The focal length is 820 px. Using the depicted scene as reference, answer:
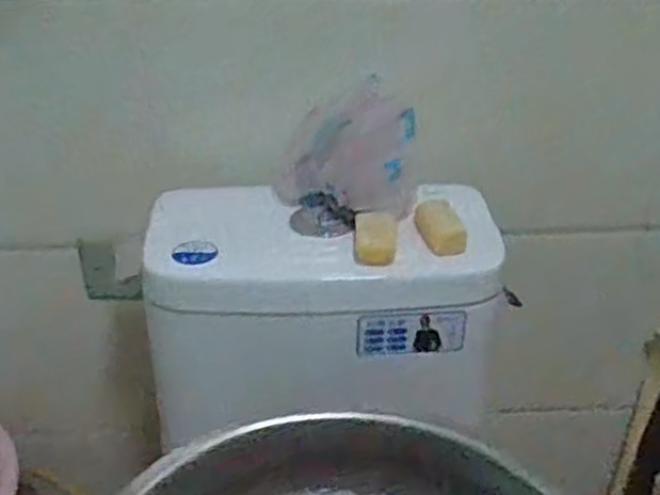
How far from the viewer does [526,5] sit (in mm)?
1110

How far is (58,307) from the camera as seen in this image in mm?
1196

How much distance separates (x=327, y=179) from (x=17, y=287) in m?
0.562

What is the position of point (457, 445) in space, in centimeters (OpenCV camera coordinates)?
(11.9, 18.4, 75.9)

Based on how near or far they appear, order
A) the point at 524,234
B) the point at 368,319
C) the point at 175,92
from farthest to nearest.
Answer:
the point at 524,234, the point at 175,92, the point at 368,319

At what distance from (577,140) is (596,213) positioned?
108mm

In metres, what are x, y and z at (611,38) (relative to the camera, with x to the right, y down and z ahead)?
(0.366, -0.271, 1.058)

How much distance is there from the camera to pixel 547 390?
1283 mm

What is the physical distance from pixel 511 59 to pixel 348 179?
436 mm

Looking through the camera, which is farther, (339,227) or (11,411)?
(11,411)

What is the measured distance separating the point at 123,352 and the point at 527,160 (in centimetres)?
66.5

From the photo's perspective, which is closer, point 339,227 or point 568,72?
point 339,227

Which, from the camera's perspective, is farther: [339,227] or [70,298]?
[70,298]

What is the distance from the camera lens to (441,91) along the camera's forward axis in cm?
120.9

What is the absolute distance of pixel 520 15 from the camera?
3.676 feet

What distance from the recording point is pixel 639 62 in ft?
3.408

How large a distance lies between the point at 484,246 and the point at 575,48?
1.397 ft

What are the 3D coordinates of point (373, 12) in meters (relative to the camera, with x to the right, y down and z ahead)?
(0.063, -0.338, 1.175)

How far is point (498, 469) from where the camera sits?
2.436ft

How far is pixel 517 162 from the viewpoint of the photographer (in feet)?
3.951

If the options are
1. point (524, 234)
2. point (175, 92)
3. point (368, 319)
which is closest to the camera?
point (368, 319)

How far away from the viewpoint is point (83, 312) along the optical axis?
3.957 feet

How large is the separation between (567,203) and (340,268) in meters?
0.506
